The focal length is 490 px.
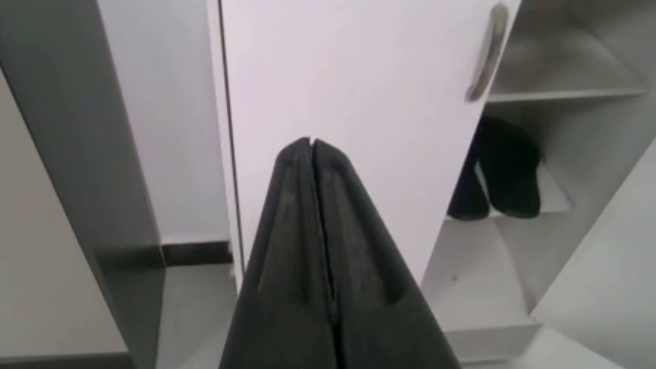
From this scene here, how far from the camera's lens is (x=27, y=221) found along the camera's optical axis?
1.834 feet

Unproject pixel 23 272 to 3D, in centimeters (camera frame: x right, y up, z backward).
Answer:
(-41.7, -12.2, -62.5)

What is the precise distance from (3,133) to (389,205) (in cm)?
44.6

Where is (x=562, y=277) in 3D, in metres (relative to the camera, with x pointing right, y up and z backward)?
(0.378, -0.151, -0.844)

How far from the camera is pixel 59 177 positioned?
20.67 inches

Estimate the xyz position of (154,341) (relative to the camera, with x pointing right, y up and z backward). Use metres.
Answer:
(-0.351, -0.318, -0.954)

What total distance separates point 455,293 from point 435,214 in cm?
35.7

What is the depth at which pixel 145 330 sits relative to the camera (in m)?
0.894

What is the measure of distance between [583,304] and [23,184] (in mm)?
857

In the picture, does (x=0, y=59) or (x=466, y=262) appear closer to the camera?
(x=0, y=59)

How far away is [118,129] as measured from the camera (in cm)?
77.6

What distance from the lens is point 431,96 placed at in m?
0.517

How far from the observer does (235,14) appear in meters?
0.420

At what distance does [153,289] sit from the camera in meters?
0.975

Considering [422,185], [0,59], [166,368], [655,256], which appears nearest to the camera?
[0,59]

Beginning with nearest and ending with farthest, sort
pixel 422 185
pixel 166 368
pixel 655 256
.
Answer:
pixel 422 185
pixel 655 256
pixel 166 368

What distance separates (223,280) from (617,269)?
0.743 metres

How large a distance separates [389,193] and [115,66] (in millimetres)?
487

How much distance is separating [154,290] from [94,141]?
428 millimetres

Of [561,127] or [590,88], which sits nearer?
[590,88]

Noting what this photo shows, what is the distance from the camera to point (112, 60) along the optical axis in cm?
75.0

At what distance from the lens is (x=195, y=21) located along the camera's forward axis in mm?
729

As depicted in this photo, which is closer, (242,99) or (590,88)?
(242,99)
